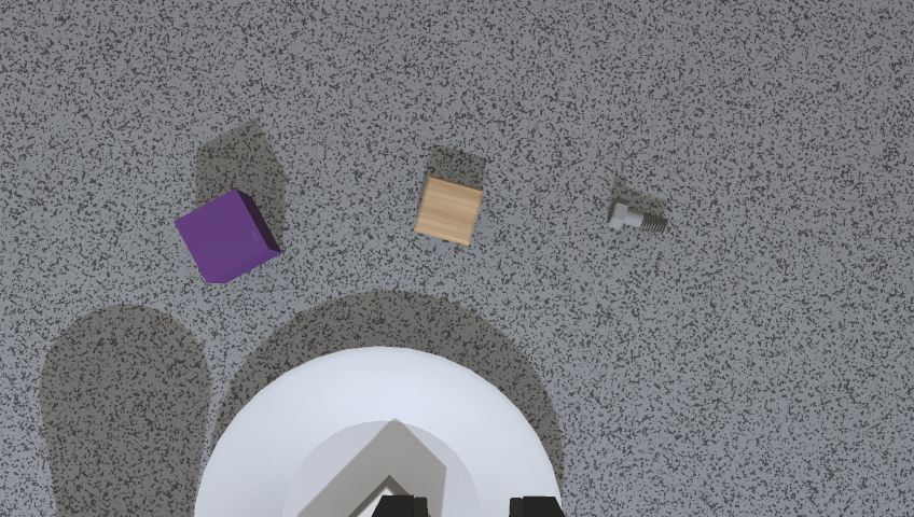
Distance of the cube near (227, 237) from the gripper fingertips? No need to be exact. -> Approximately 246 mm.
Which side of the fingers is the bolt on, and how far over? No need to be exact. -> 77 mm to the right.
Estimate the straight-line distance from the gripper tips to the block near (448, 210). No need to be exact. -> Approximately 246 mm.
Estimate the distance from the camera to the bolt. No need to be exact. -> Approximately 361 mm.
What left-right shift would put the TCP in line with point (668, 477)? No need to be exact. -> 96 mm to the right.
